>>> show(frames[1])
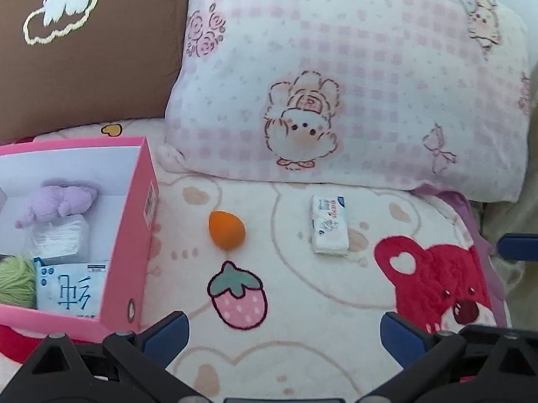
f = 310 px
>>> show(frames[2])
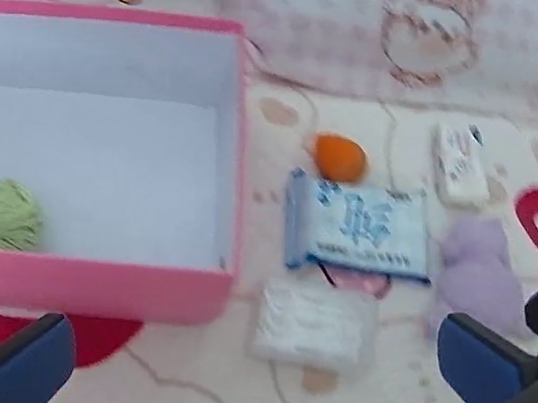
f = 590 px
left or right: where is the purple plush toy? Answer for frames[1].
left
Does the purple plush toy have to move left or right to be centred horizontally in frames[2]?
left
